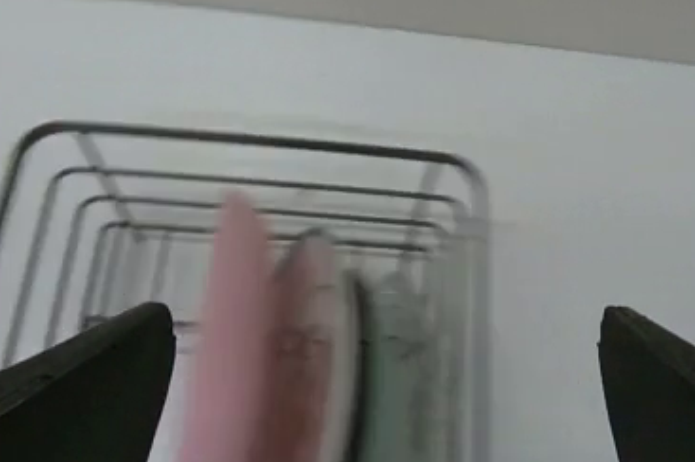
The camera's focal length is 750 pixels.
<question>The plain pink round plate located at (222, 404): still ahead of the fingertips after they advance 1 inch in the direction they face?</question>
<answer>Yes</answer>
